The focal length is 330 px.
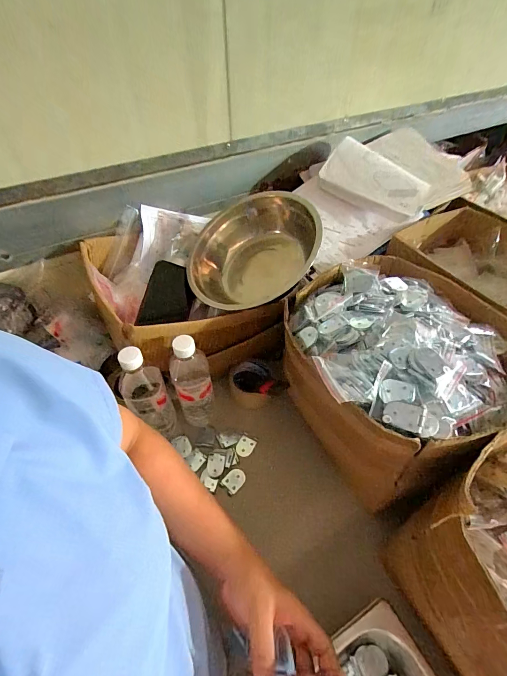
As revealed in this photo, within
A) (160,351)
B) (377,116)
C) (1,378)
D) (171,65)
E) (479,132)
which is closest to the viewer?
(1,378)

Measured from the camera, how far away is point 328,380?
381mm

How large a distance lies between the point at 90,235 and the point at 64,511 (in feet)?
1.806

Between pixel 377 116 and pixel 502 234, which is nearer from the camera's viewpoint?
pixel 502 234

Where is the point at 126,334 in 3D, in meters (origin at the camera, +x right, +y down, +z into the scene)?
(-0.193, -0.005, 0.501)

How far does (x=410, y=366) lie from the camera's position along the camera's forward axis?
0.407m

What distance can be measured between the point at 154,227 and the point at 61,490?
0.568m

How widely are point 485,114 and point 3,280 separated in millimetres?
1255

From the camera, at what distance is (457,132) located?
0.936 metres

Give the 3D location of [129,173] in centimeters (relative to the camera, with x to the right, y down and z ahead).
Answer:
(-23.1, -30.6, 61.7)

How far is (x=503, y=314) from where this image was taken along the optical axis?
0.514 m

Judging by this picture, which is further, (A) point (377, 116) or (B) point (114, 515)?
(A) point (377, 116)

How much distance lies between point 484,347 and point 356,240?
1.036 ft

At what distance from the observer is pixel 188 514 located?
1.251 ft

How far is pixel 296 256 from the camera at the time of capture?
630 mm

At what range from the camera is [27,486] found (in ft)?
0.668

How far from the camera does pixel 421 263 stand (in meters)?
0.587

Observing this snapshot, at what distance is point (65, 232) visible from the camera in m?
0.614

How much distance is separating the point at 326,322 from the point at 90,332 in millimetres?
441

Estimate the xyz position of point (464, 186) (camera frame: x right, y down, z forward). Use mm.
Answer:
(464, -332, 726)

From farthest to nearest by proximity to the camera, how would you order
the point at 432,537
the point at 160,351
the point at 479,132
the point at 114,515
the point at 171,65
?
the point at 479,132, the point at 171,65, the point at 160,351, the point at 432,537, the point at 114,515

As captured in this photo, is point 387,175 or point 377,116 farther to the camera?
point 377,116

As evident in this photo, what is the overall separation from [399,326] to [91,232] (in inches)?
22.42
